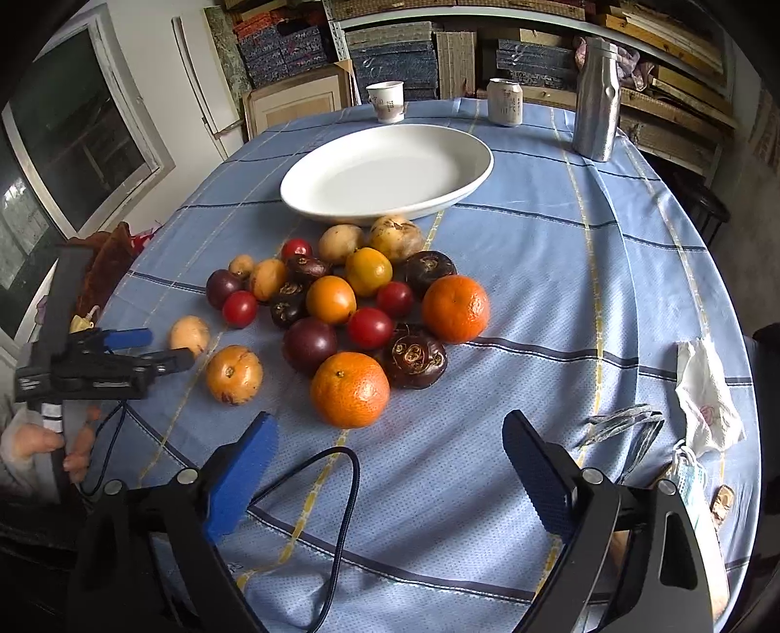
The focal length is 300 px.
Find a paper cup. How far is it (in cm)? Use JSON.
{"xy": [385, 95], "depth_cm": 43.6}
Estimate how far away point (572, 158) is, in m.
0.339
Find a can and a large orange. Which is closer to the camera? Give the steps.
Can: at (505, 95), depth ≈ 36.8 cm
Large orange: at (350, 387), depth ≈ 16.1 cm
Depths: 16.1 < 36.8
Answer: large orange
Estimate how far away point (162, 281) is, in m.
0.328
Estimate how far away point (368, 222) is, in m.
0.263
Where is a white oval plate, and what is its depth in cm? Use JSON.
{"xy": [407, 170], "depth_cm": 34.2}
